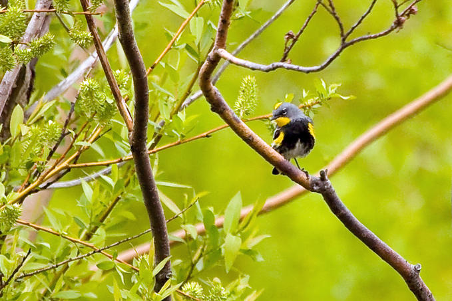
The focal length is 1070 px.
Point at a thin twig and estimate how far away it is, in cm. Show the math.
Position in the image: (174, 143)
Endpoints: (64, 187), (318, 101)
Span in the image = √((318 − 64)² + (187 − 101)²) = 268 px
True span ≈ 31.3 cm
Depth = focal length × true span / span in the image = 1070 × 31.3 / 268 = 125.0 cm
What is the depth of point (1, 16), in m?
1.162
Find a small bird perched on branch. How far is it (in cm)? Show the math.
Position in the image: (291, 132)
Endpoints: (288, 102), (298, 167)
Span in the image = √((298 − 288)² + (167 − 102)²) = 66 px
True span ≈ 9.7 cm
Depth = focal length × true span / span in the image = 1070 × 9.7 / 66 = 157.3 cm
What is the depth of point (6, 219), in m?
1.136
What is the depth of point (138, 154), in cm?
109.3
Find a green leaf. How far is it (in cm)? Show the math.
Position in the image: (232, 214)
Endpoints: (227, 232), (239, 191)
Span in the image = √((239 − 227)² + (232 − 191)²) = 43 px
True span ≈ 5.3 cm
Depth = focal length × true span / span in the image = 1070 × 5.3 / 43 = 131.9 cm
